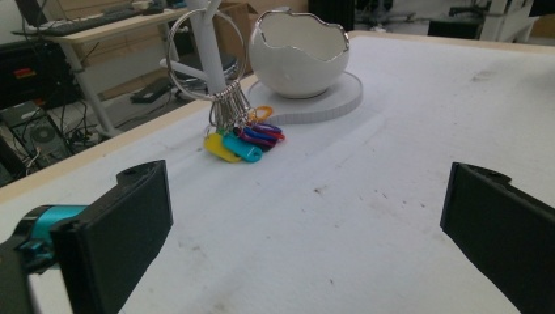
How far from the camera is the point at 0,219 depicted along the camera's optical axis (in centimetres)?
27.4

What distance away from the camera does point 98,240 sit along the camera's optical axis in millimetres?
56

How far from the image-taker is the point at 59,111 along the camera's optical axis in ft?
7.277

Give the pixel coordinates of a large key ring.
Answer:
(203, 52)

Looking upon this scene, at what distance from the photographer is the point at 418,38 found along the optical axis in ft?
2.006

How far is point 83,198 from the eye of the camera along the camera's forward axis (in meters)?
0.287

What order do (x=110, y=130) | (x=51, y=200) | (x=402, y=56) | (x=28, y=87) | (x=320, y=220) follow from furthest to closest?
1. (x=28, y=87)
2. (x=110, y=130)
3. (x=402, y=56)
4. (x=51, y=200)
5. (x=320, y=220)

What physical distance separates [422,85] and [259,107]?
0.246 metres

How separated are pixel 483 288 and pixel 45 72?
2.824 meters

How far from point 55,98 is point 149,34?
3.375 ft

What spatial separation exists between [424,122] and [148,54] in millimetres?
1894

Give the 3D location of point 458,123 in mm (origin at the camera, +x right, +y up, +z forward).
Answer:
(210, 39, 328)

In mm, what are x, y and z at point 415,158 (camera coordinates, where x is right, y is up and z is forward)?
(138, -2, 285)

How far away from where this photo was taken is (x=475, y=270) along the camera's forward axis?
0.613 feet

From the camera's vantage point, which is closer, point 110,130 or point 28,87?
point 110,130

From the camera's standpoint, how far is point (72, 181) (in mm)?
313

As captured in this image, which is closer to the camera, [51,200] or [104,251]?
[104,251]

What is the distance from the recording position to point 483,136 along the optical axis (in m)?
0.303
